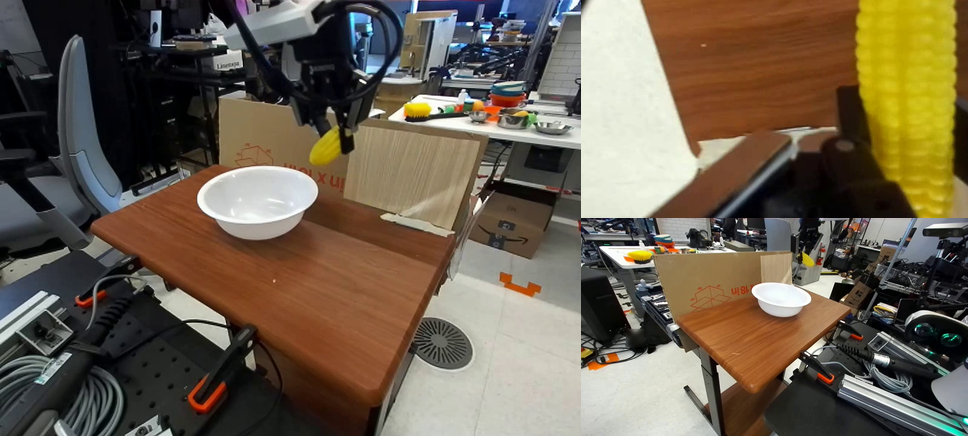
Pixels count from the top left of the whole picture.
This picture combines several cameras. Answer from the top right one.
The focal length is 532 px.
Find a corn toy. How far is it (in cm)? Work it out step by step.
Pixel: (905, 23)
Opposite edges: (858, 84), (956, 87)
Size in the image = √((956 − 858)² + (87 − 84)²) = 98 px
Real size ≈ 2.8 cm
Depth = focal length × real size / size in the image = 532 × 2.8 / 98 = 15.2 cm
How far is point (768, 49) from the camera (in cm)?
35.8
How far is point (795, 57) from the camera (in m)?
0.358
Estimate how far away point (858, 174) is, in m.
0.112
